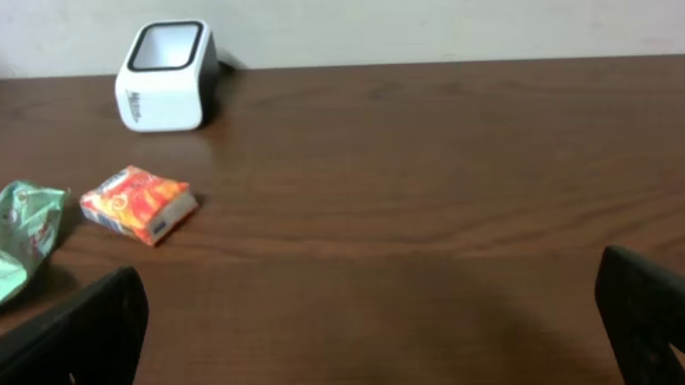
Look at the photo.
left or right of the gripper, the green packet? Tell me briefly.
Left, judging by the image.

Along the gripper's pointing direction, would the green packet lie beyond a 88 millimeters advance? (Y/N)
Y.

